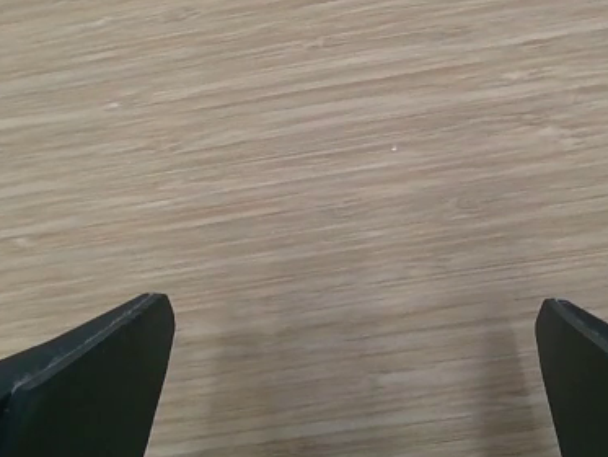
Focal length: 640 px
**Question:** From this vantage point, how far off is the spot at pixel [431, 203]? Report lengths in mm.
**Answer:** About 198 millimeters

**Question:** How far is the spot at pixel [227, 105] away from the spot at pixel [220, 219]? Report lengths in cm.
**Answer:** About 4.4 centimeters

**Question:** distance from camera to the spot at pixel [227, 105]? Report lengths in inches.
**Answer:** About 9.0 inches

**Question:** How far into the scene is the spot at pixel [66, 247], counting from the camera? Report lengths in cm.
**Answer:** About 21.6 centimeters

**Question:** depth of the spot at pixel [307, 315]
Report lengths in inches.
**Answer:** About 7.5 inches

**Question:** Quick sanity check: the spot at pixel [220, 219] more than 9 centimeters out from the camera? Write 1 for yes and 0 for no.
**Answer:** 1

